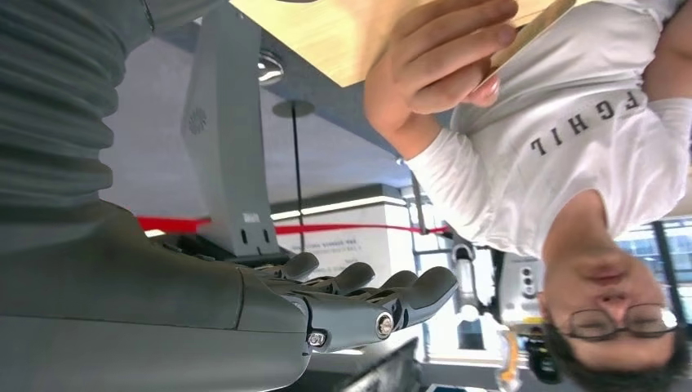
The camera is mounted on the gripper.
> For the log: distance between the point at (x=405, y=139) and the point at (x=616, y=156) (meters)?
Roughly 0.38 meters
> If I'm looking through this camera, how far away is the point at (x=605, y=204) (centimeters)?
Roughly 61 centimeters
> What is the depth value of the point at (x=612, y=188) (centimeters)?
Roughly 61 centimeters
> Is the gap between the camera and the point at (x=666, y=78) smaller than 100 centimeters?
Yes
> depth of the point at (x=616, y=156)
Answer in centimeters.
Roughly 61 centimeters
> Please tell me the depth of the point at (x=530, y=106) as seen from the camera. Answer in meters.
Roughly 0.61 meters
